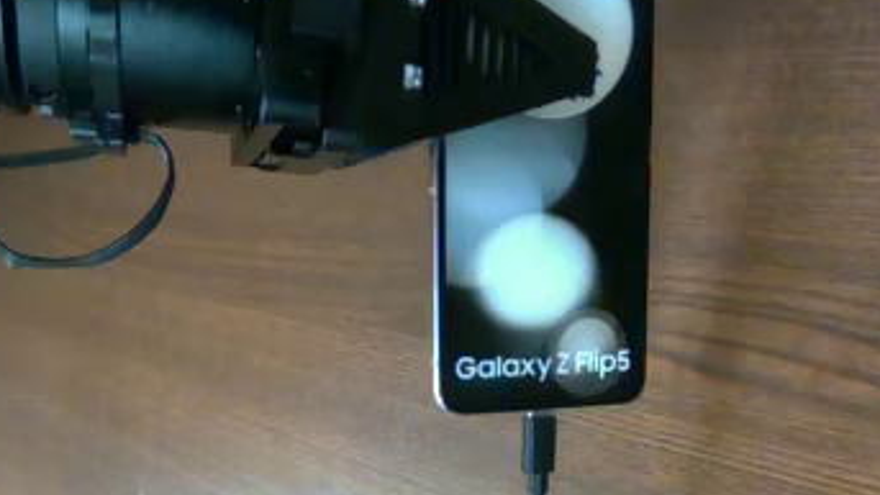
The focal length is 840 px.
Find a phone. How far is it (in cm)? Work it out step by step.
Location: (547, 170)
Edge pixels: (434, 155), (647, 157)
Size in the image = √((647 - 434)² + (157 - 155)²) = 213 px
Real size ≈ 6.8 cm
Distance from the camera = focal length · real size / size in the image = 840 · 6.8 / 213 = 26.8 cm
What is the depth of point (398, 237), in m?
0.371
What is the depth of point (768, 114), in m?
0.275
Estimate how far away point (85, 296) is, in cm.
53.8
